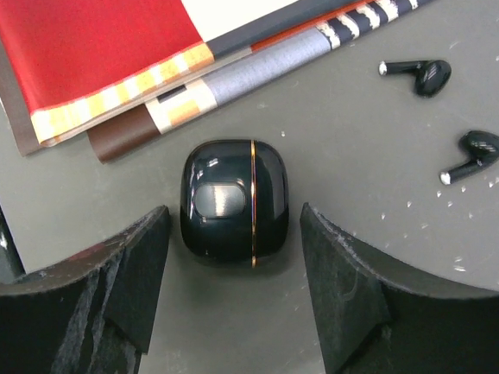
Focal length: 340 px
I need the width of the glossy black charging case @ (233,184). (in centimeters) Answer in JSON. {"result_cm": 4.3}
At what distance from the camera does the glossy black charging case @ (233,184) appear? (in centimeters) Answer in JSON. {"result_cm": 13.2}
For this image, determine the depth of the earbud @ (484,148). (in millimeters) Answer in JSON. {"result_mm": 154}
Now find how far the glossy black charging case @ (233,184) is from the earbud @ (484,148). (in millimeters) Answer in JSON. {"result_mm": 118}
